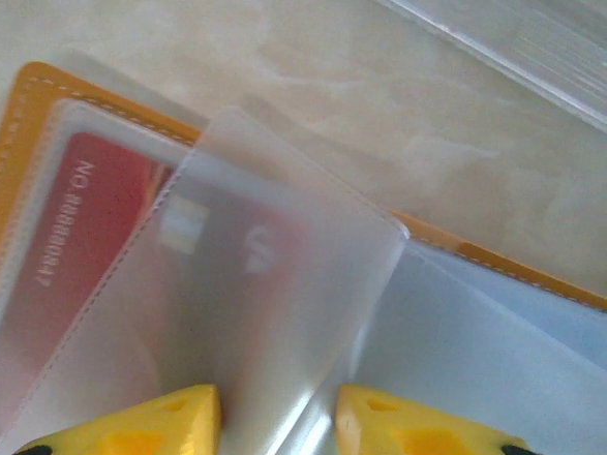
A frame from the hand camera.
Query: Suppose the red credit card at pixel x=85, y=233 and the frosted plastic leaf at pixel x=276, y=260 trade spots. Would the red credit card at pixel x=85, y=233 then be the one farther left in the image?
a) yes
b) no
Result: b)
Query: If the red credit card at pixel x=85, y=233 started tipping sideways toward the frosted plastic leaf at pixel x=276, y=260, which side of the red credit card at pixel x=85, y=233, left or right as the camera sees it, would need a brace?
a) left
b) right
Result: b)
